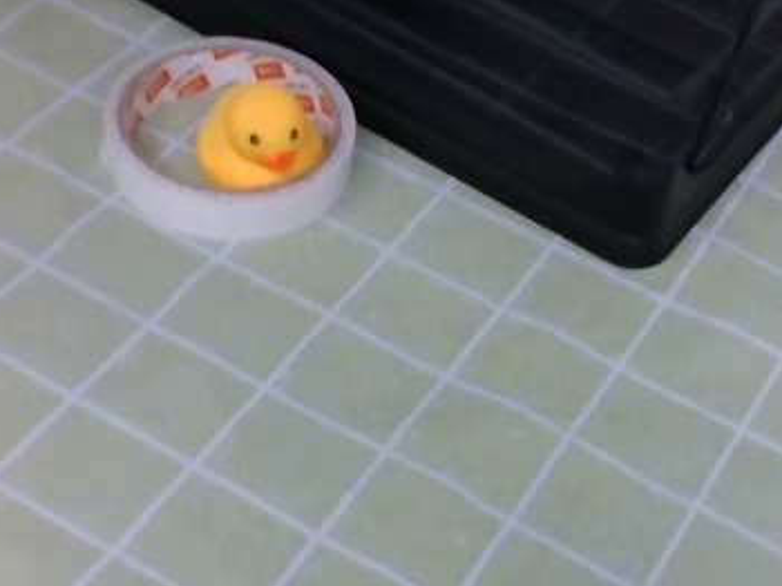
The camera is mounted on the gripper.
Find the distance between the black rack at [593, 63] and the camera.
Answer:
52 centimeters.
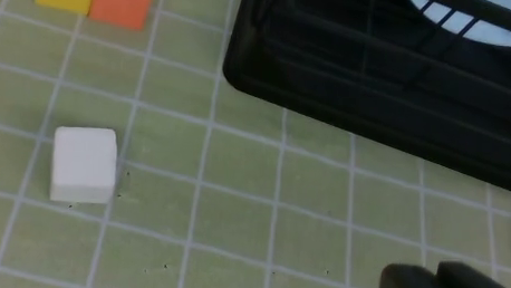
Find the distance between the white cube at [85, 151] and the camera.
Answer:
38 centimeters.
